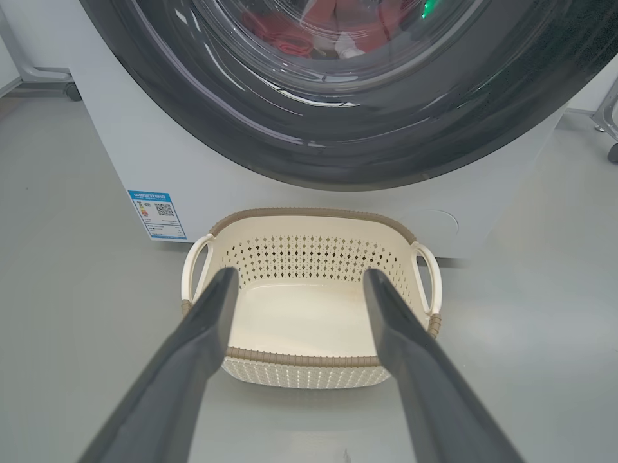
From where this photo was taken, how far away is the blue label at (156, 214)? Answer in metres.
The blue label at (156, 214) sits about 0.518 metres away.

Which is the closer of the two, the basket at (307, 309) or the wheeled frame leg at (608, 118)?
The basket is closest.

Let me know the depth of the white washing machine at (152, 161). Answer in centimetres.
43.6 centimetres, roughly.

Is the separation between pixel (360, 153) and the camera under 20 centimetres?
No

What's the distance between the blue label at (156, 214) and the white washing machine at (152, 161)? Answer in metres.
My estimate is 0.113 metres.

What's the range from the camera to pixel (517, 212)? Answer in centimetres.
Estimated at 69.2 centimetres.

